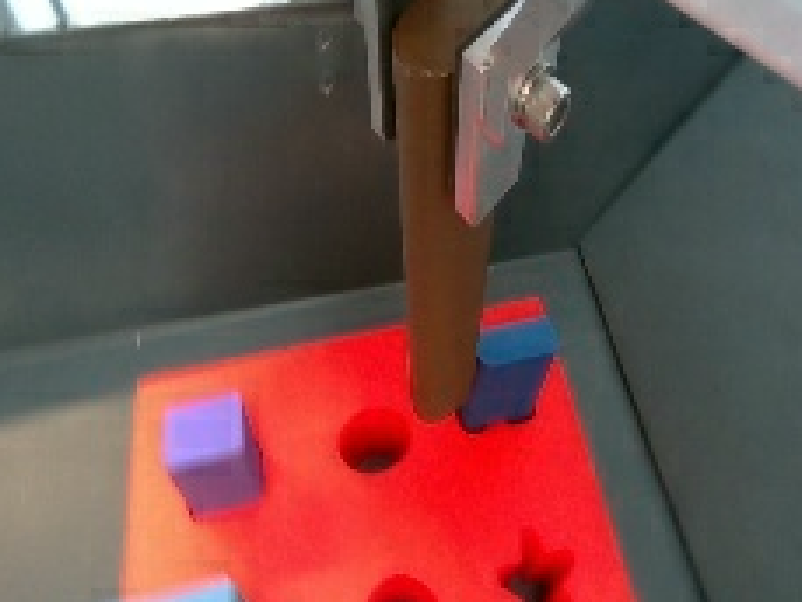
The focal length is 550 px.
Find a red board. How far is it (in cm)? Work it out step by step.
Position in the image: (460, 516)
Endpoints: (127, 514), (607, 514)
Apparent size = 607 - 127 = 480 px
Actual size ≈ 23.4 cm
Depth = focal length * actual size / apparent size = 550 * 23.4 / 480 = 26.8 cm
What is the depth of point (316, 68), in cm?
30.3
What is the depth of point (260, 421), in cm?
28.5
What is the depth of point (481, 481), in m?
0.277
